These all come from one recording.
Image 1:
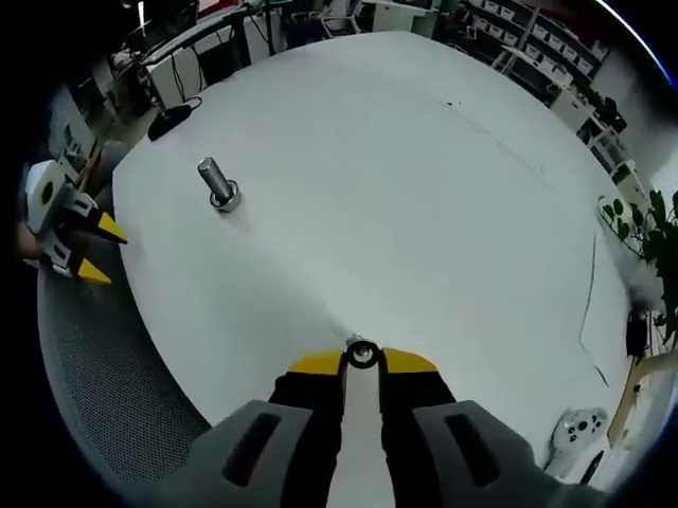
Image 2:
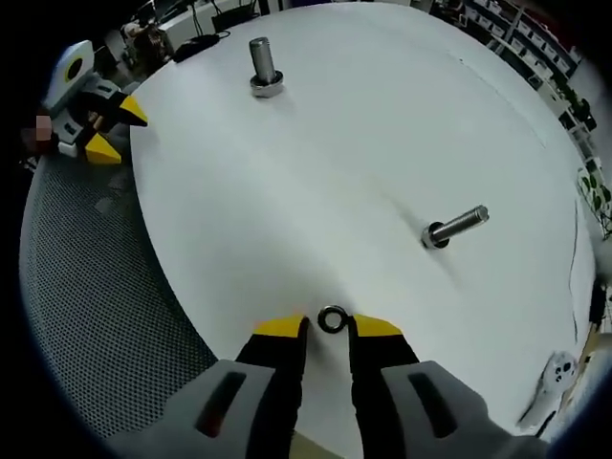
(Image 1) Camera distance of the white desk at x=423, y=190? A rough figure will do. 0.24 m
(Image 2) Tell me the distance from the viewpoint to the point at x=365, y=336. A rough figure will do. 0.09 m
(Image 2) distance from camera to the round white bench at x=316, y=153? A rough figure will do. 0.16 m
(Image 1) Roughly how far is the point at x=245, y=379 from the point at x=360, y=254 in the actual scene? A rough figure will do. 0.16 m
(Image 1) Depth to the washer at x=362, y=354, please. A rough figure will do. 0.12 m
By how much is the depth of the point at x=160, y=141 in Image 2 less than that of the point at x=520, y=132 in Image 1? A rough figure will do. 0.15 m
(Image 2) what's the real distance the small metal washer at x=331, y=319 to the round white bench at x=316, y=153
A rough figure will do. 0.13 m
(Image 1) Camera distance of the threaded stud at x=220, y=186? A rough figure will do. 0.19 m
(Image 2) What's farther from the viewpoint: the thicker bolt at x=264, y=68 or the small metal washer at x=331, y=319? the thicker bolt
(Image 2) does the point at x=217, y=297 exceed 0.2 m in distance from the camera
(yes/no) no
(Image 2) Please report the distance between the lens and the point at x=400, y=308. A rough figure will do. 0.12 m
